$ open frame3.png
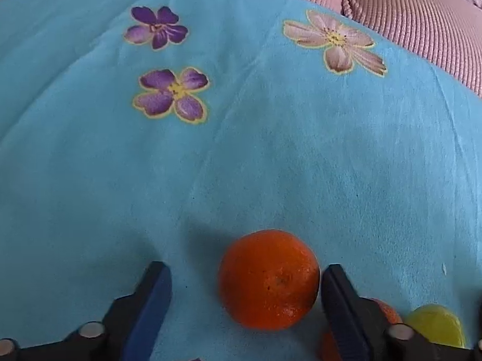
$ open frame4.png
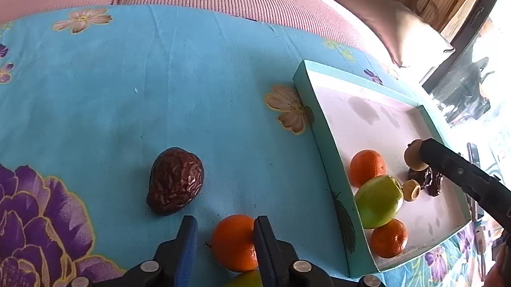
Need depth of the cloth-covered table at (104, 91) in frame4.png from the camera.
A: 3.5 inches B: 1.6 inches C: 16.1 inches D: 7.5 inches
D: 7.5 inches
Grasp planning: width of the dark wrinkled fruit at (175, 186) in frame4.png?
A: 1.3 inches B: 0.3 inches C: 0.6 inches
A: 1.3 inches
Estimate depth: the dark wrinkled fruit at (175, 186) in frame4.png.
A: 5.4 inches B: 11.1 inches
A: 5.4 inches
